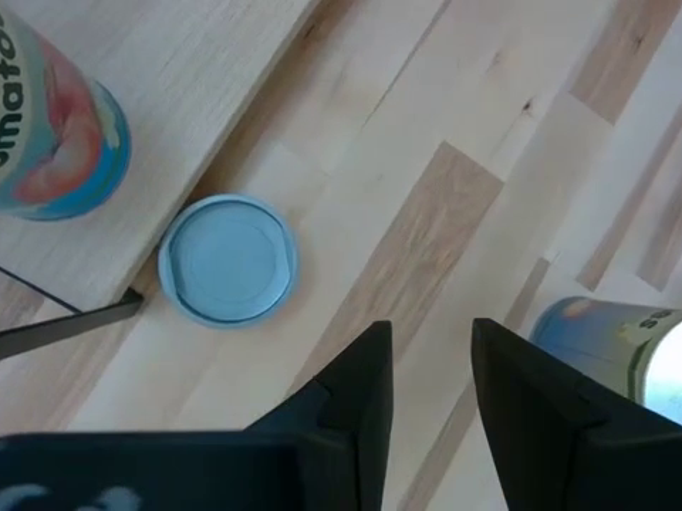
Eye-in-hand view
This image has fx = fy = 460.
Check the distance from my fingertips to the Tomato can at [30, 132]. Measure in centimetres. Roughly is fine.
13 centimeters.
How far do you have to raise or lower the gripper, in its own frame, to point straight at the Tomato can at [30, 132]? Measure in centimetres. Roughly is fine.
4 centimeters up.
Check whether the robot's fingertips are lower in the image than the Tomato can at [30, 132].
Yes.
